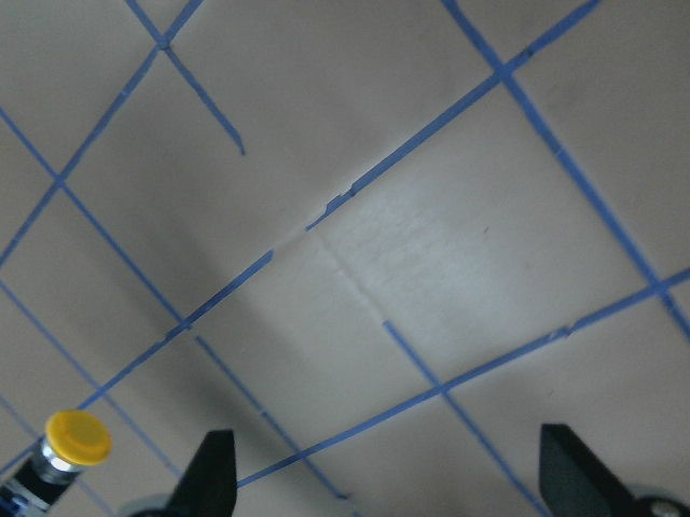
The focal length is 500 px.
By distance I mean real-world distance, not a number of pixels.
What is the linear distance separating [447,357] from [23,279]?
2.036 feet

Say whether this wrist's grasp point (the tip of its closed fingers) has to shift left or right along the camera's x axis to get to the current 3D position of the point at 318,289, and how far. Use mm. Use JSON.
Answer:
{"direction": "left", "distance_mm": 45}

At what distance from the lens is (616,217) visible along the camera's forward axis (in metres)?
0.443

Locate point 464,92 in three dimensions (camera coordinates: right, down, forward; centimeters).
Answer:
(10.3, -14.8, 44.4)

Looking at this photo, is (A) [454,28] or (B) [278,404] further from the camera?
(B) [278,404]

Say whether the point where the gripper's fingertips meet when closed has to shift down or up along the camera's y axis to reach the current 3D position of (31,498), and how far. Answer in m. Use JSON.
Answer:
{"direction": "down", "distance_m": 0.145}

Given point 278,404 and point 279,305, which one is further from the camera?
point 278,404

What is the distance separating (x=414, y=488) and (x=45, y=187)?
61.7 cm

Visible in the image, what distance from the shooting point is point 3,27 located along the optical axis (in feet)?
1.884

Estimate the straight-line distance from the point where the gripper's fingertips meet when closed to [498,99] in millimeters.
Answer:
360

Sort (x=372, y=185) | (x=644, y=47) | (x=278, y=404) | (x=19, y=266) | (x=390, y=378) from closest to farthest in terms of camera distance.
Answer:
(x=644, y=47) → (x=372, y=185) → (x=390, y=378) → (x=278, y=404) → (x=19, y=266)

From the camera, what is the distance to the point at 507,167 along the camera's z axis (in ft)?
1.498

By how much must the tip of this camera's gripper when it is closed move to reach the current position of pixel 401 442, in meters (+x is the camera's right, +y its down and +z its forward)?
(0.056, 0.171, 0.464)

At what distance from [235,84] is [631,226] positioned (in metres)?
0.399

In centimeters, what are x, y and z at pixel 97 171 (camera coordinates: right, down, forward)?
(-30.5, -10.6, 61.2)

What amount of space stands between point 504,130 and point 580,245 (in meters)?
0.128

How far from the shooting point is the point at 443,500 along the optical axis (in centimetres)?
64.1

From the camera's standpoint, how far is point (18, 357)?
2.684ft

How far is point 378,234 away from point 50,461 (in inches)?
14.31

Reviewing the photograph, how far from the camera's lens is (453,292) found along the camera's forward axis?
522 millimetres

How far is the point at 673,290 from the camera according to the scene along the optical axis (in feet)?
1.481

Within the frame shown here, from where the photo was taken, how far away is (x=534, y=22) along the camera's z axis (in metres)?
0.407

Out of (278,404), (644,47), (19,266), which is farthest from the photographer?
(19,266)

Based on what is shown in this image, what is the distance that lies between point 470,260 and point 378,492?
365mm

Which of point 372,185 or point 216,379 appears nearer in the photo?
point 372,185

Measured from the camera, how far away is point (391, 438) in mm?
627

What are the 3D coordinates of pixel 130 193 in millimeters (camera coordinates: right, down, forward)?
(-262, -79, 608)
